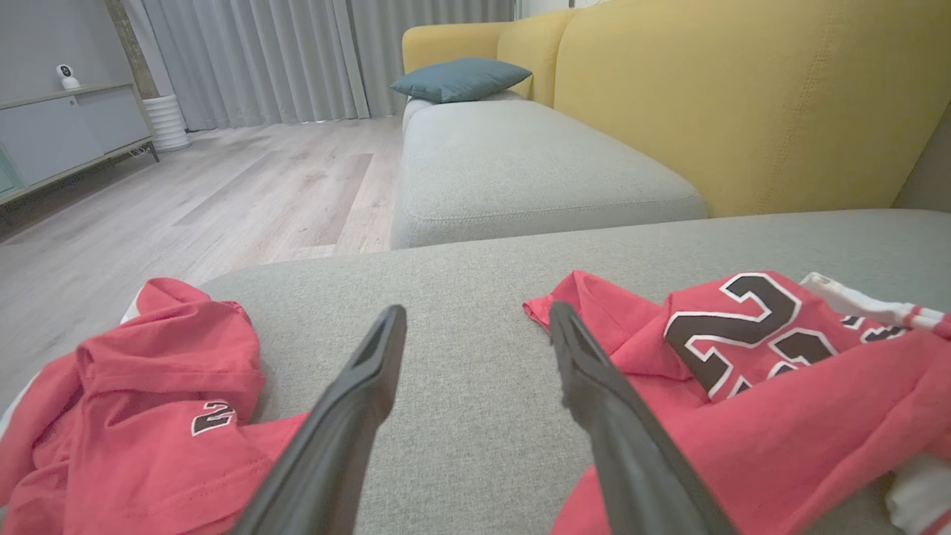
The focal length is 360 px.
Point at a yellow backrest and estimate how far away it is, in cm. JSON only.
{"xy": [781, 95], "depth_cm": 52.8}
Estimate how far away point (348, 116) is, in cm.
340.3
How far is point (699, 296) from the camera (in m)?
0.214
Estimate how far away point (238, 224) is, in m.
1.442
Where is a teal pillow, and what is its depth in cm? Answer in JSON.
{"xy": [461, 80], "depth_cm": 152.2}
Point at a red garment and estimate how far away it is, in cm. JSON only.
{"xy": [790, 441], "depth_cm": 14.7}
